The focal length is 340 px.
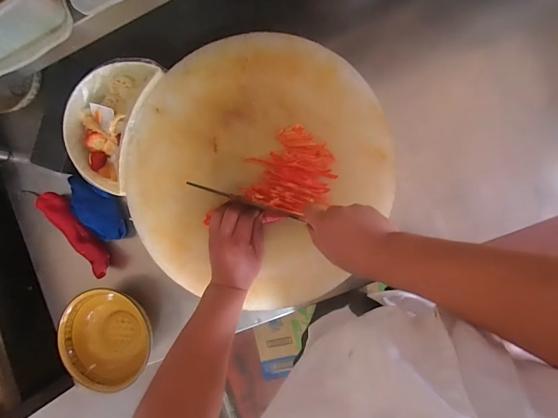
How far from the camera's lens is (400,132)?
2.060ft

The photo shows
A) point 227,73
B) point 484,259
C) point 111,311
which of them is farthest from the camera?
point 111,311

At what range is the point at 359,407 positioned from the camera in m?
0.278

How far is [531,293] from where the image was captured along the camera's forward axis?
11.17 inches

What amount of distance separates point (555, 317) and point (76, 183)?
0.774 metres

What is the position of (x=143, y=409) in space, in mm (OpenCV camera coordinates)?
(-158, 233, 397)

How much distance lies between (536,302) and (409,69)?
494mm

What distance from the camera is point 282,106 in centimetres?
58.1

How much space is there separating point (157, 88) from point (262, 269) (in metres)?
0.379

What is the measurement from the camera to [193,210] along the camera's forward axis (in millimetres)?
611

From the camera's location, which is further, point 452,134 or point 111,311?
point 111,311

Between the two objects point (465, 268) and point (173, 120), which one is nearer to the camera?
point (465, 268)

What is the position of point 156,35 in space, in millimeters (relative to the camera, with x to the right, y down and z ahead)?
(-242, -344, 676)

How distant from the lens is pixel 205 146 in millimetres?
603

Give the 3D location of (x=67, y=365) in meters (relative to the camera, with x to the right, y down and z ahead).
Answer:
(-0.399, 0.296, 0.641)

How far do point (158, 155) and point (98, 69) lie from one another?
20.0 cm

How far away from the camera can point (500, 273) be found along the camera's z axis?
30.5 centimetres

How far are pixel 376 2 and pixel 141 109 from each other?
47.4 centimetres

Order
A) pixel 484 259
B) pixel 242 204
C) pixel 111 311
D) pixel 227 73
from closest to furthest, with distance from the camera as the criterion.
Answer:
pixel 484 259
pixel 242 204
pixel 227 73
pixel 111 311

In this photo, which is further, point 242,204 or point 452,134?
point 452,134

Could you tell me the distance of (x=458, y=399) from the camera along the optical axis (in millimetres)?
228

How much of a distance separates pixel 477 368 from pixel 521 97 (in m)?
0.525

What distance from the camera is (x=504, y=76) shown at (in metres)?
0.614
